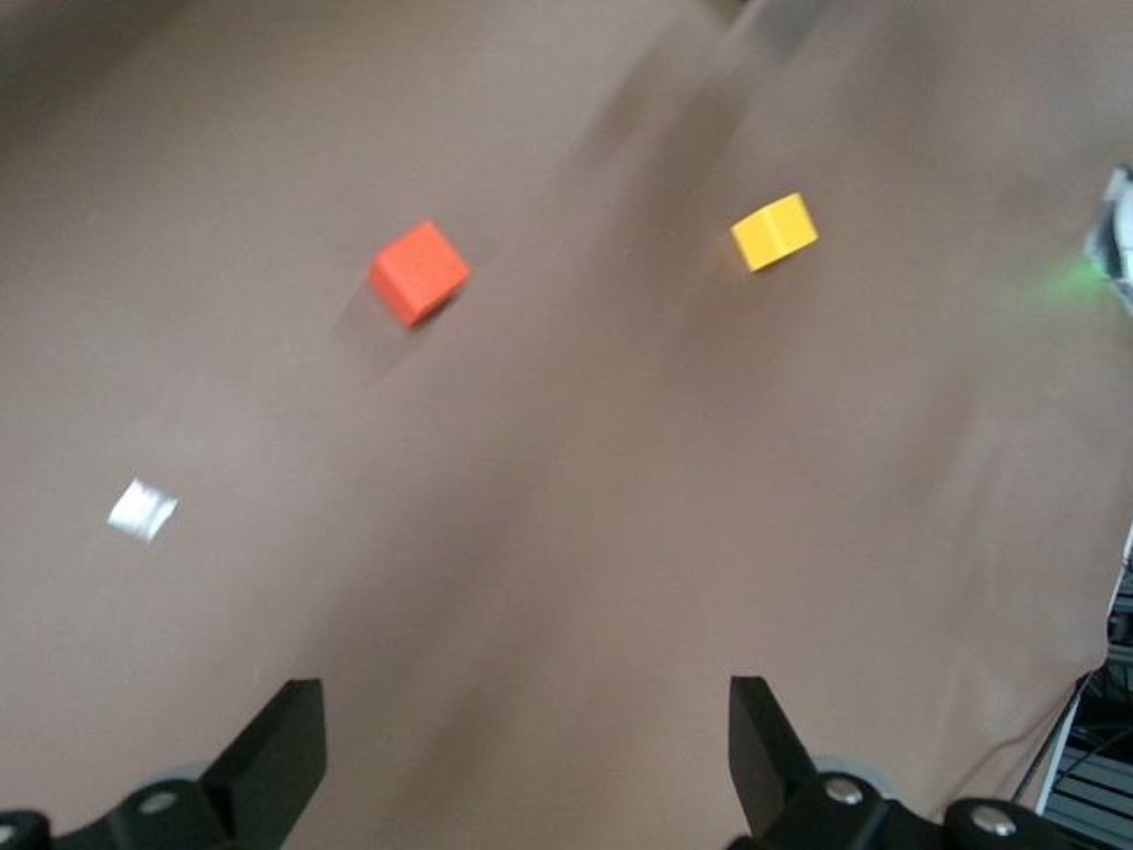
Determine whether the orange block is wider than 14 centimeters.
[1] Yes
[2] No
2

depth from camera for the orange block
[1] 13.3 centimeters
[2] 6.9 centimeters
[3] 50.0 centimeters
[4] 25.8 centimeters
3

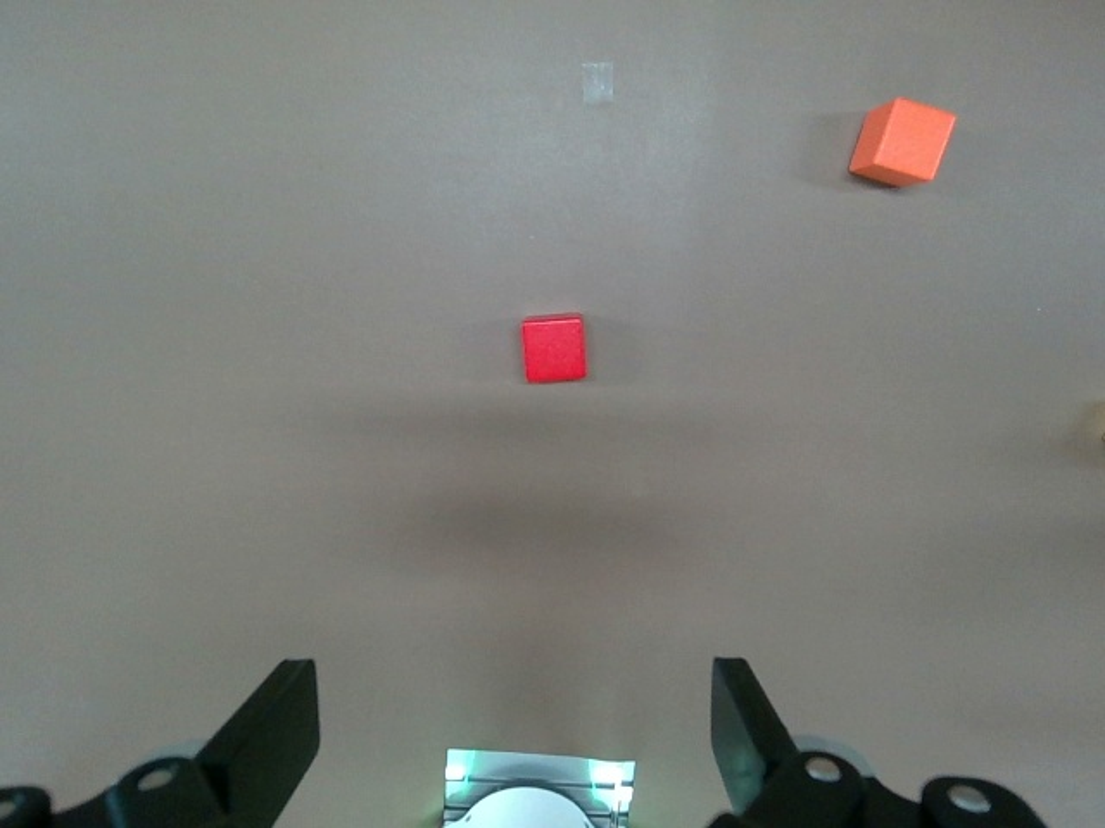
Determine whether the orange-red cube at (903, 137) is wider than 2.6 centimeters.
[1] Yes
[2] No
1

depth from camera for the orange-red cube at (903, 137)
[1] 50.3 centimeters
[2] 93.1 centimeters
1

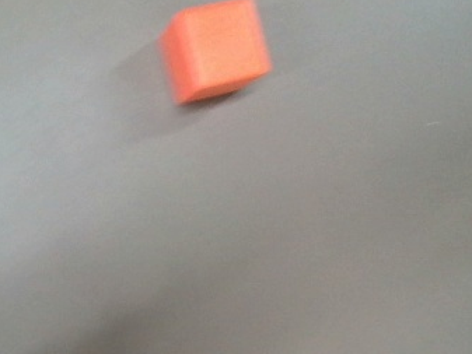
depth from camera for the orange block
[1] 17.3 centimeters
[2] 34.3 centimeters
2

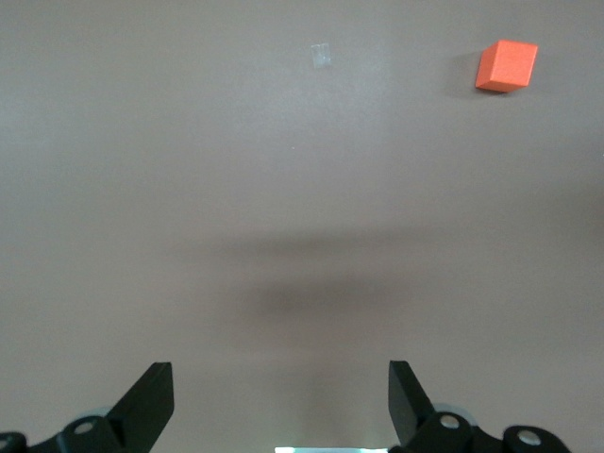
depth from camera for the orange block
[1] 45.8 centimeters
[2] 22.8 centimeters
1

